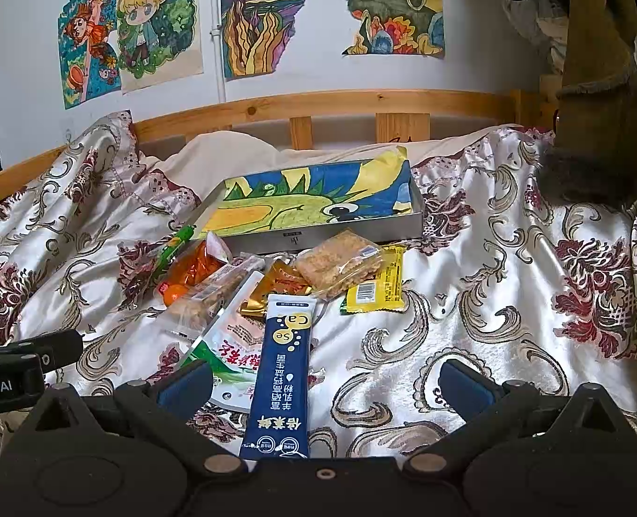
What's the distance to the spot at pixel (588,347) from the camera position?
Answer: 232 mm
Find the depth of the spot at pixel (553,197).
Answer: 392 mm
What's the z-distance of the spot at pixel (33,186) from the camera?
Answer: 527 mm
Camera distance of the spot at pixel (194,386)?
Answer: 109 mm
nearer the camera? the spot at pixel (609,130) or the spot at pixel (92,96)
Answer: the spot at pixel (609,130)
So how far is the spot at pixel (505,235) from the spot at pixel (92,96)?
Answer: 1085 mm
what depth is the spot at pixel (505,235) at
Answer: 413 mm
